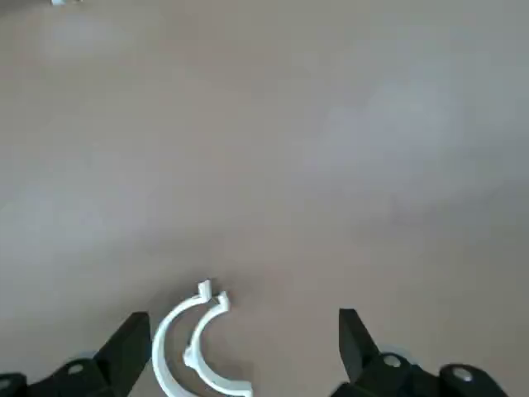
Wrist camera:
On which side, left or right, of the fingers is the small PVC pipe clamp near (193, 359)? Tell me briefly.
Left!
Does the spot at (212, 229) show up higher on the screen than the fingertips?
Yes.
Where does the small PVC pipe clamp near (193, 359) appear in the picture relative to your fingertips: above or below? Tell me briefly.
The small PVC pipe clamp near (193, 359) appears below the fingertips in the picture.
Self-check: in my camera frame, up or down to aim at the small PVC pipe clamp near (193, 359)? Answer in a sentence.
That's a move down.
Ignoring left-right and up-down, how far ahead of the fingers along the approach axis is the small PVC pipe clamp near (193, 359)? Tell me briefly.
Looks like 0.257 m.
